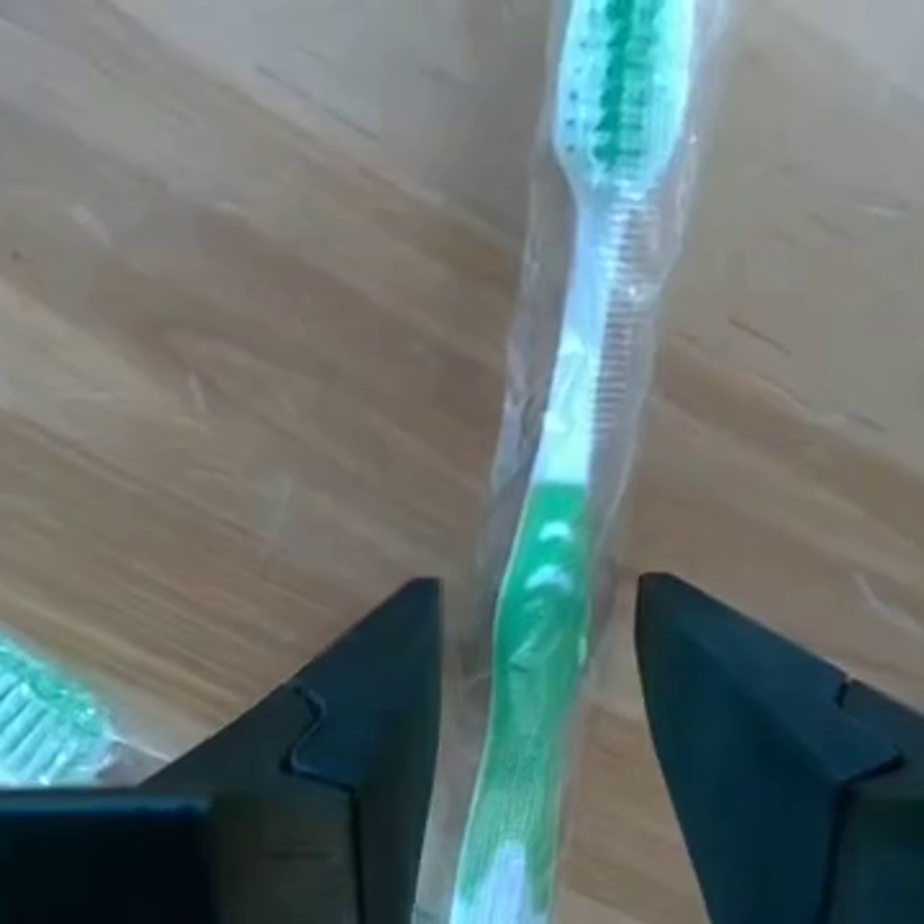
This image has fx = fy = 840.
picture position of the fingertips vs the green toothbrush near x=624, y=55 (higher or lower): lower
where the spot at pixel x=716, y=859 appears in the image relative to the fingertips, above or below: below
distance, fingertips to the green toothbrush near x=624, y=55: 6.7 centimeters
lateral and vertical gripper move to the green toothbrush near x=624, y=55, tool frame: right by 0.7 centimeters / up by 6.6 centimeters
